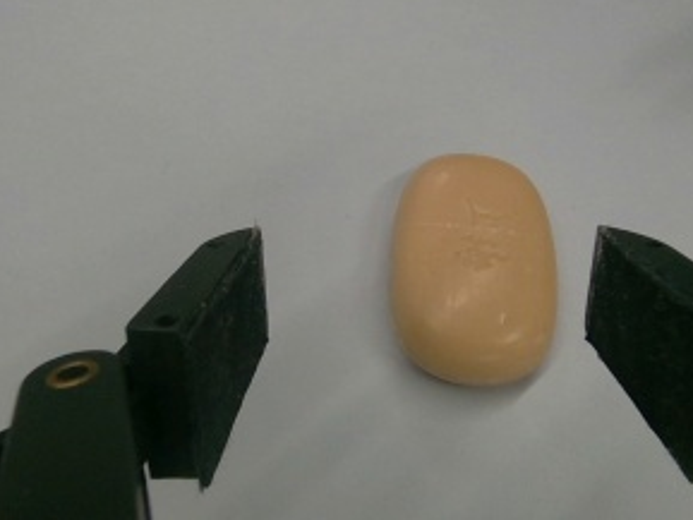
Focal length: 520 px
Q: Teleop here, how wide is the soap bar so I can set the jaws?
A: Around 2.2 inches
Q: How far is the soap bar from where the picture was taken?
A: Around 6.8 inches
